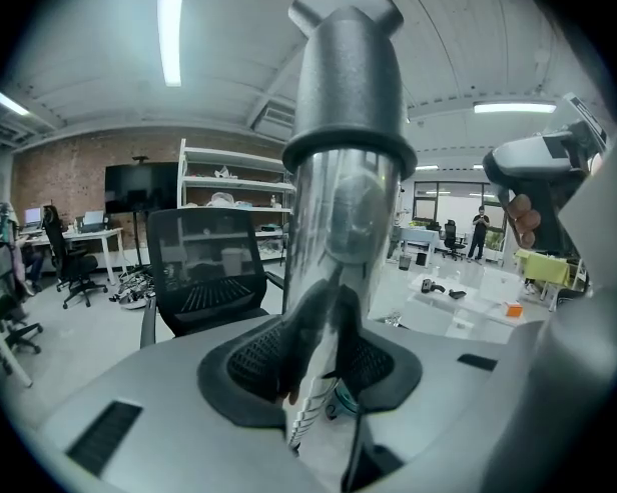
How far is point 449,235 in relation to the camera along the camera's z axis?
4402mm

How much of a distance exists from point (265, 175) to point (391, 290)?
3.278 metres

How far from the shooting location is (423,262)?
3.398 metres

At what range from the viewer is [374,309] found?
64.97 inches

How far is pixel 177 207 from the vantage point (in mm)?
1742

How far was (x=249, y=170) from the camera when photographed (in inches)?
112.57

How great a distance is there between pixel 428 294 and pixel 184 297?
1.731 m

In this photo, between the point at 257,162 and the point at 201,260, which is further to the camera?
the point at 257,162

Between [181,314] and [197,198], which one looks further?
[197,198]

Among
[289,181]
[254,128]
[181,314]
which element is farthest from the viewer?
[289,181]

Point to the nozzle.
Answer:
(348, 138)

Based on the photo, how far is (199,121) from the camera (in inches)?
79.41

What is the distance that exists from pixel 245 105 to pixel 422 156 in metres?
4.983

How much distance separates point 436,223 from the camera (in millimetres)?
4975

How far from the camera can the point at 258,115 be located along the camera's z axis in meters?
2.317

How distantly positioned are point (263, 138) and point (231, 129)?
724 millimetres

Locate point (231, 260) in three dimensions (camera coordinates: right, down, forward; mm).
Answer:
(-373, 70, 695)

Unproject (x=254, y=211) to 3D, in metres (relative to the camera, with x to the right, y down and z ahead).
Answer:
(-1.132, -0.740, 3.065)
